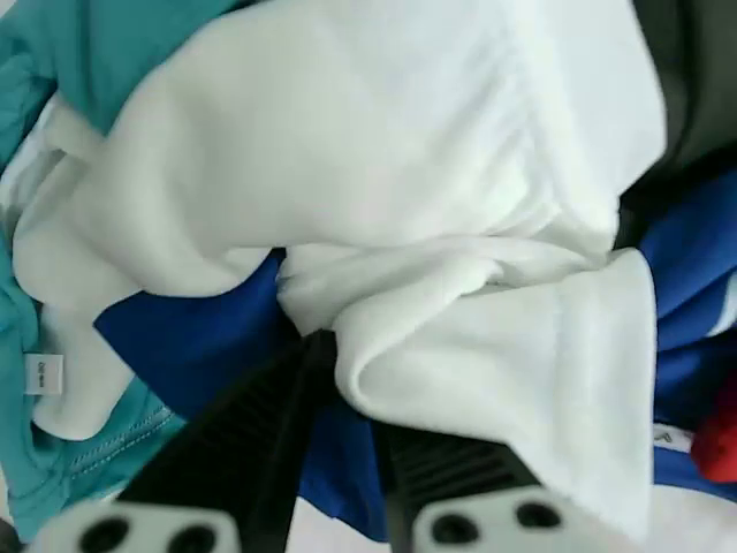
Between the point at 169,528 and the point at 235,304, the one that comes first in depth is the point at 169,528.
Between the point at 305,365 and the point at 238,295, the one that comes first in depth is the point at 305,365.
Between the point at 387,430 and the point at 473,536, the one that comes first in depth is the point at 473,536.
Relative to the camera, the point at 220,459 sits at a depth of 10 cm.
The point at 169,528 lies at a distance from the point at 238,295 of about 8 cm.
